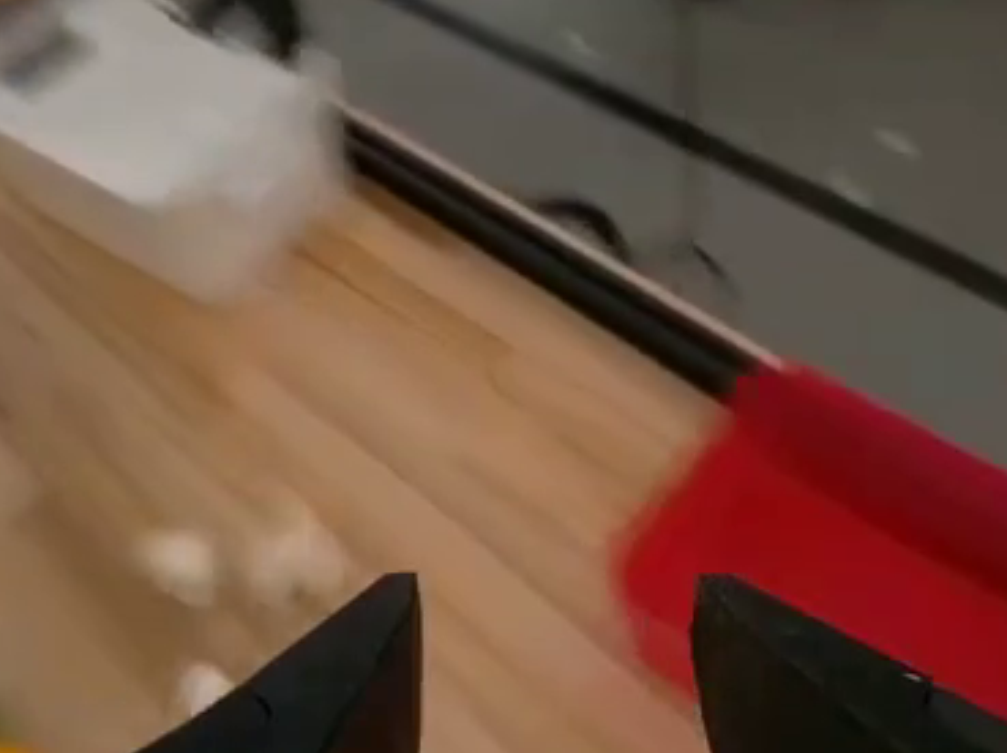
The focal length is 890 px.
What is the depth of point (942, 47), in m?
1.37
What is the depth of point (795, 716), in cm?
7.9
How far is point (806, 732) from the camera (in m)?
0.08
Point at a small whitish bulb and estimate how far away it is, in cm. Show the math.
Location: (181, 563)
Edge pixels: (143, 568), (216, 568)
Size in pixels = 216 - 143 = 73 px
Real size ≈ 3.3 cm
Depth = focal length · real size / size in pixels = 890 · 3.3 / 73 = 40.2 cm
